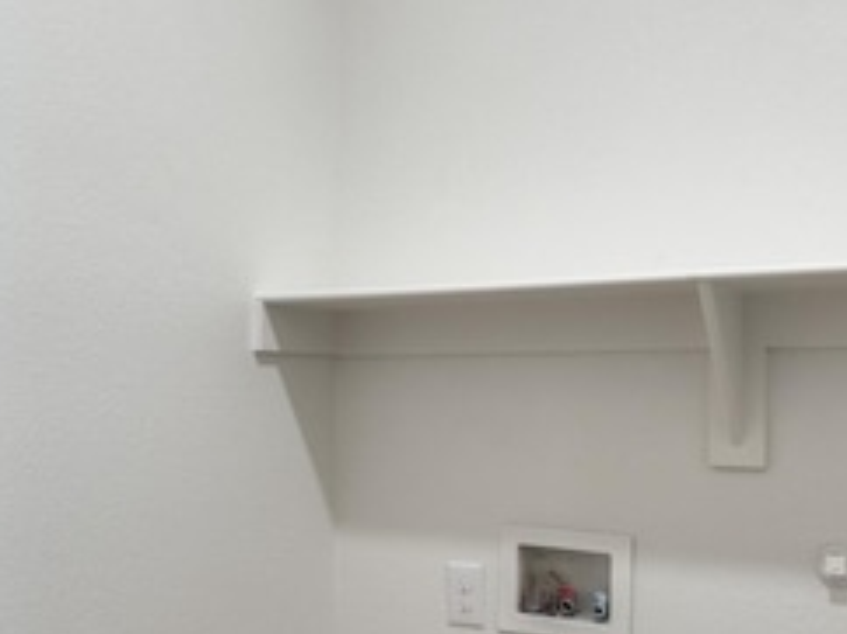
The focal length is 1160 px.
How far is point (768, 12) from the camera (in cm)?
171.6
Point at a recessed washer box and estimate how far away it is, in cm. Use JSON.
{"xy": [565, 586], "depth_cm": 189.6}
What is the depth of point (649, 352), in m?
1.79
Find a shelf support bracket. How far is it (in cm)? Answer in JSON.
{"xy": [733, 383], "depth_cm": 168.2}
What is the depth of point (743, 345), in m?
1.70
